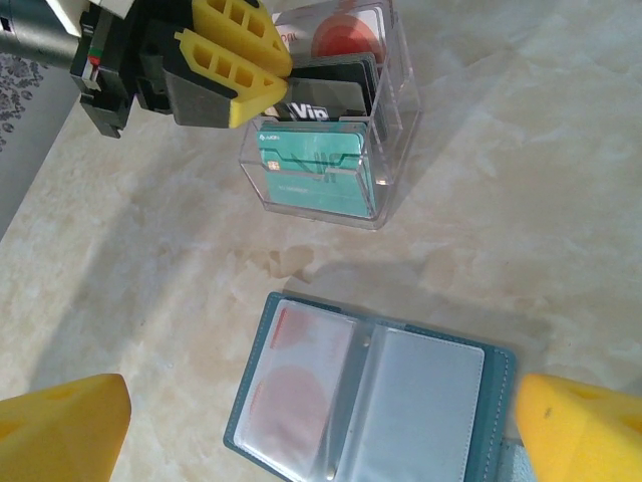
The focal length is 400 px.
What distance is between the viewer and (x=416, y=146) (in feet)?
0.882

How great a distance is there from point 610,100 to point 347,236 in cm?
16.9

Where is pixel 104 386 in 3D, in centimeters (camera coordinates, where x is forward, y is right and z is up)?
(8.4, -4.7, -3.0)

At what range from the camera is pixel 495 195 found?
0.230m

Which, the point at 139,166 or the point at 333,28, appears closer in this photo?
the point at 333,28

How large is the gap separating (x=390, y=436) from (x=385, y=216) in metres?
0.131

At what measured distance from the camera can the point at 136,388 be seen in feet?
1.044

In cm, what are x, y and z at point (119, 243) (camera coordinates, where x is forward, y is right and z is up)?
(40.6, -20.8, 0.2)

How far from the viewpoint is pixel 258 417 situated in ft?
0.790

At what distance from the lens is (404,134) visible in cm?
27.5

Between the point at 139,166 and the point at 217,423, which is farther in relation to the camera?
the point at 139,166

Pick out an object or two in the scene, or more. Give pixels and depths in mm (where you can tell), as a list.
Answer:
- table [522, 201]: 221 mm
- red-and-white card [291, 387]: 236 mm
- wallet [421, 402]: 201 mm
- clear box [396, 131]

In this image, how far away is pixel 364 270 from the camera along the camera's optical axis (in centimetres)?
25.5

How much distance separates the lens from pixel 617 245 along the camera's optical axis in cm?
19.1

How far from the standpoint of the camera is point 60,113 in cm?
64.6

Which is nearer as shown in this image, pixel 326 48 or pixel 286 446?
pixel 286 446

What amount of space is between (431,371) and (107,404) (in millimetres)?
162

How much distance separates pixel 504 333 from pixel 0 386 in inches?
19.78
